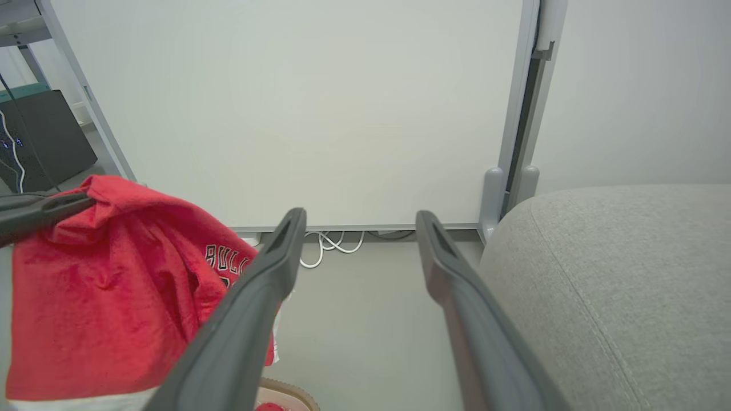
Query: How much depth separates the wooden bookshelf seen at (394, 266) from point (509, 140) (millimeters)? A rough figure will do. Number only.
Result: Wooden bookshelf not visible
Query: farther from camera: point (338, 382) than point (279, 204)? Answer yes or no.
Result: No
